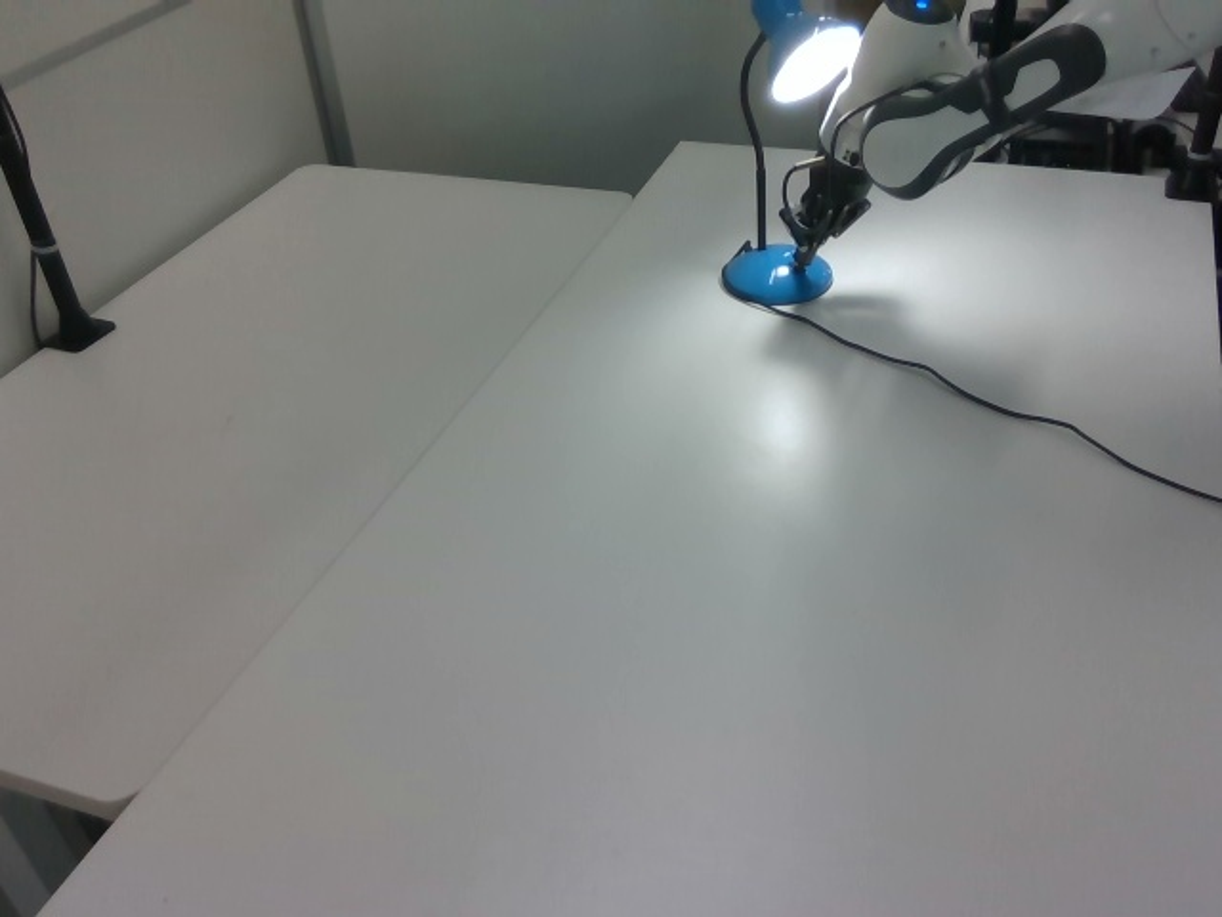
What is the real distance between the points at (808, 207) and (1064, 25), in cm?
39.5
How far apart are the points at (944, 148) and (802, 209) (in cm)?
26.9
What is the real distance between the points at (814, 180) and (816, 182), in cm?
0.4
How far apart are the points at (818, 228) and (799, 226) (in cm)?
3.2
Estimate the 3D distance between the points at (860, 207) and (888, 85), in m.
0.224
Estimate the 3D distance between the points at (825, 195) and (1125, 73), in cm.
38.3
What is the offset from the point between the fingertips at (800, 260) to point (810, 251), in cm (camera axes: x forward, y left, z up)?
-2.9, -0.7, 0.7
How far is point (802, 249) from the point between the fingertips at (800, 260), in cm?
3.2
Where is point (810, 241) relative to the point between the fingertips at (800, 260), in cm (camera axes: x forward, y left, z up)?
-4.9, -0.4, 1.5
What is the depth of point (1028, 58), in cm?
103.5
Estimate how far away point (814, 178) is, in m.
1.347
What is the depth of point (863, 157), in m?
1.171
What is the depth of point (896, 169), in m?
1.148
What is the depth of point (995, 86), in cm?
106.1
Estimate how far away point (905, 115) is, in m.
1.127
